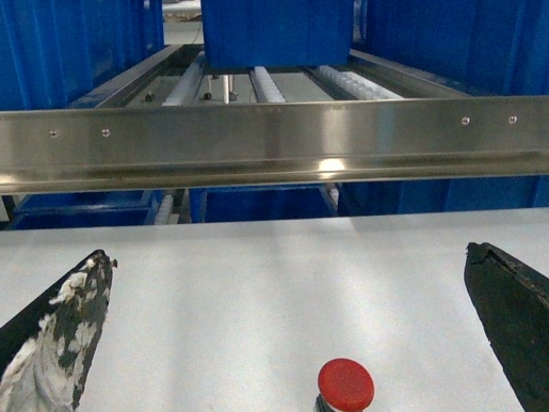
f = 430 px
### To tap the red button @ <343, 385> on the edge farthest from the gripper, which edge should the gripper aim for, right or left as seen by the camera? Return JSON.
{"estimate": "right"}

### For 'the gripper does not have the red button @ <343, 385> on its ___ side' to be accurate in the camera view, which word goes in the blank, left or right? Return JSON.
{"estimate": "left"}

